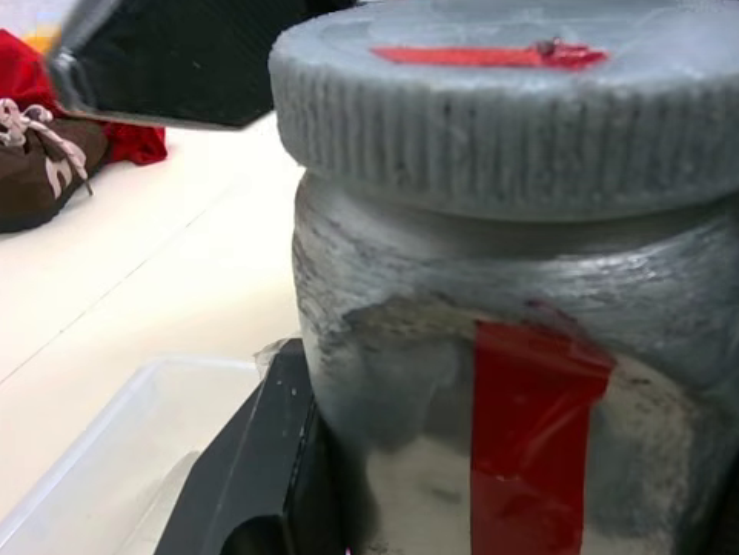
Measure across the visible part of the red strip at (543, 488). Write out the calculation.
Actual span: about 1.1 cm
Edge pixels: (472, 487), (583, 490)
Span in the image = sqrt((583 - 472)^2 + (490 - 487)^2) = 111 px
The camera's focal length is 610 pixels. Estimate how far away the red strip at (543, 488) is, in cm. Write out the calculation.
Distance from the camera = focal length * actual span / span in the image = 610 * 1.1 / 111 = 6.0 cm
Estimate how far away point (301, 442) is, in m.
0.064
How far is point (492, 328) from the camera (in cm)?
5.4
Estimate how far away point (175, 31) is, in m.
0.068
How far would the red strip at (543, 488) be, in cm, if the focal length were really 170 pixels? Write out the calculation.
Distance from the camera = focal length * actual span / span in the image = 170 * 1.1 / 111 = 1.7 cm
